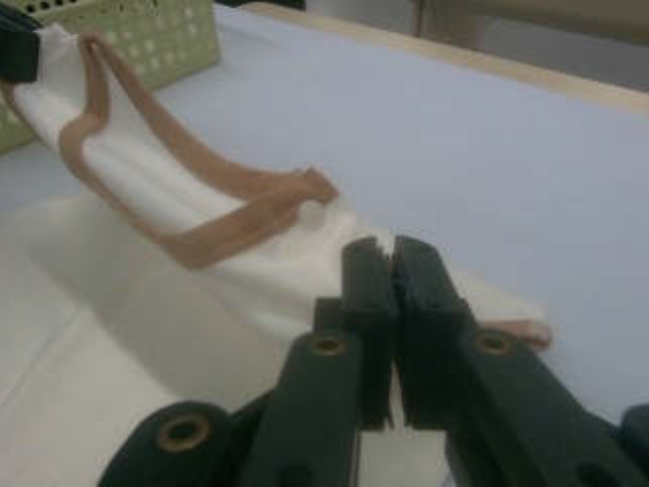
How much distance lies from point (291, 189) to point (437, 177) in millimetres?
142

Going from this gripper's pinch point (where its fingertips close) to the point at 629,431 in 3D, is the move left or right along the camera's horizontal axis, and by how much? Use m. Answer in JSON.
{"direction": "right", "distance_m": 0.025}

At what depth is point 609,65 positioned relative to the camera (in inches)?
79.16

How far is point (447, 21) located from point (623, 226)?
1.862 m

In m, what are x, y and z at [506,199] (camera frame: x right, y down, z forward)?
(0.113, -0.027, 0.269)

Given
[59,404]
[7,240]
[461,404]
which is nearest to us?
[461,404]

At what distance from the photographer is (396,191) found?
0.279 m

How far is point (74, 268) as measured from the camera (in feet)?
0.803

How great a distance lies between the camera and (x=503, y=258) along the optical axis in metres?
0.233

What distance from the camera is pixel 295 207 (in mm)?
178

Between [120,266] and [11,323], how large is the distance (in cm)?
5.5

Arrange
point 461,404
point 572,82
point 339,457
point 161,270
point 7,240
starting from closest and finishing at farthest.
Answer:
point 339,457 → point 461,404 → point 161,270 → point 7,240 → point 572,82

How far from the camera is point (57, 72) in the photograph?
0.667ft

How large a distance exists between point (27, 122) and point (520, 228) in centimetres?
25.8

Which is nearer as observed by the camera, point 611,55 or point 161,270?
point 161,270

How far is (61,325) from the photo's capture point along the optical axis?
216mm

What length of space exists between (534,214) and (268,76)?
0.278 meters

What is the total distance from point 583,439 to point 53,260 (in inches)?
10.62

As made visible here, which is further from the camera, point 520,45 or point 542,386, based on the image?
point 520,45

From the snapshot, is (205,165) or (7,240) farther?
(7,240)

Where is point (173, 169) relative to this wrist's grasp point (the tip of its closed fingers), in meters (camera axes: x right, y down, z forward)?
(-0.081, -0.039, 0.087)

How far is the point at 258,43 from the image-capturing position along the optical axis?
0.483 m

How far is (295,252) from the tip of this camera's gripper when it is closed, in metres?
0.065

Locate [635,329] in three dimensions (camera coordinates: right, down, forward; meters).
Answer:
(0.144, 0.040, 0.196)

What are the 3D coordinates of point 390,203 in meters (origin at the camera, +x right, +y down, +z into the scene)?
(0.041, -0.024, 0.271)

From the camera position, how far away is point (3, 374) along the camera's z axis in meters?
0.199

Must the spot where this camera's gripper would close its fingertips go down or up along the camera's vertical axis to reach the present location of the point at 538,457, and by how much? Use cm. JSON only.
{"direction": "down", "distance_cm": 1.7}
